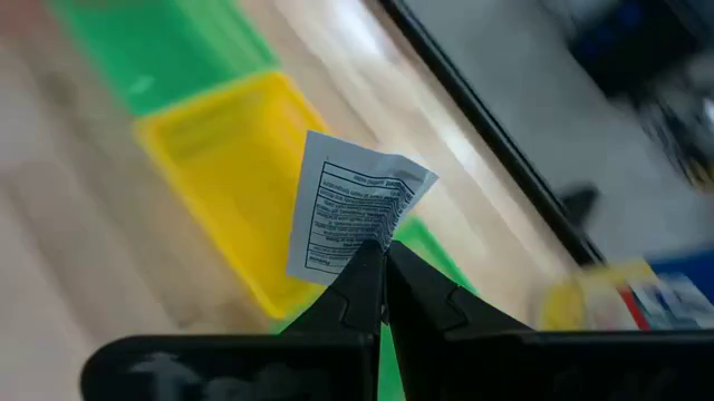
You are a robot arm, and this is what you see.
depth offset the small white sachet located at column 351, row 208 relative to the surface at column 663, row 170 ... -74.1 in
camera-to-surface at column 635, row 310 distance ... 10.7 in
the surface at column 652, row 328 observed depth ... 10.2 in
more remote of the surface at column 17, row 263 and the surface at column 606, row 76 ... The surface at column 606, row 76
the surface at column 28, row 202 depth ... 9.4 in
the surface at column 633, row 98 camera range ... 73.3 in
